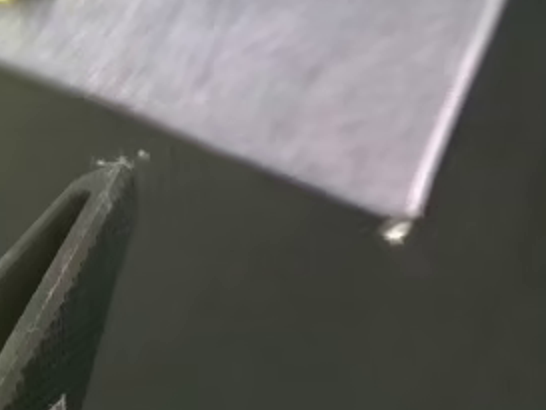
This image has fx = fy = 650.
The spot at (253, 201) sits 0.382 m from the camera.
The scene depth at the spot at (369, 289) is 0.366 m.
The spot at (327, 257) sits 0.372 m from the camera.
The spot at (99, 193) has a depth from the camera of 0.113 m.
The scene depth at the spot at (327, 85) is 0.385 m.
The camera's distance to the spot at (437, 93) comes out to 0.377 m.
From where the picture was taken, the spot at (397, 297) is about 0.363 m away.
